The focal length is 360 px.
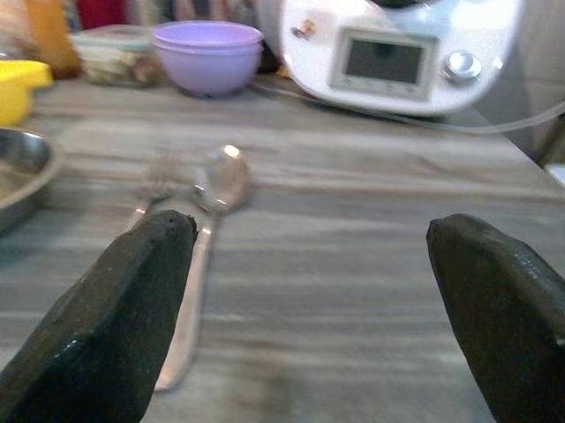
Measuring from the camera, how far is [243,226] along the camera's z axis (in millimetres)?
241

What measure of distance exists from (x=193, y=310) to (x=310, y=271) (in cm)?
6.9

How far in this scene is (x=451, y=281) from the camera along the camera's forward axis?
0.089 m

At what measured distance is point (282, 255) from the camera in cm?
22.0

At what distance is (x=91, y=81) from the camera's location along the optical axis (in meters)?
0.498

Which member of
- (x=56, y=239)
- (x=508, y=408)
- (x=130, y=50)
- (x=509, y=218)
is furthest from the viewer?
(x=130, y=50)

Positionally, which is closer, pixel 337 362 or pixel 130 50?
pixel 337 362

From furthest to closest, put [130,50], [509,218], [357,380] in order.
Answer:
[130,50] → [509,218] → [357,380]

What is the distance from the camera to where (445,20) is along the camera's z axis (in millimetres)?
429

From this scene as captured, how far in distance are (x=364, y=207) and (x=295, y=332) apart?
13.0 cm

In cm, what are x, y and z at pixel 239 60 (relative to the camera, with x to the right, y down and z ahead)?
(-5.3, -18.3, 44.6)

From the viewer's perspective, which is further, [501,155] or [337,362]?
[501,155]

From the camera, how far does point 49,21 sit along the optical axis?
47.2 cm

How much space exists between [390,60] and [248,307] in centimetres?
36.9

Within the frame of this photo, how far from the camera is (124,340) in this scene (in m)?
0.063

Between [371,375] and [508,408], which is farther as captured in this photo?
[371,375]

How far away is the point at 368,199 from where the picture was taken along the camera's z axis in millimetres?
284

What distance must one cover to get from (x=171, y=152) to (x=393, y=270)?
0.721ft

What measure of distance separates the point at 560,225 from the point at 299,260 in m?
0.211

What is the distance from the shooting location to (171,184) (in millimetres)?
276

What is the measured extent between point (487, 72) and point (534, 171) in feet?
0.433

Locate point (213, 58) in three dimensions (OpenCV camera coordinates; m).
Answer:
(-0.083, -0.180, 0.433)

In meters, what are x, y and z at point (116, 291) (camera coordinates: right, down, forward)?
(-0.029, 0.015, 0.062)
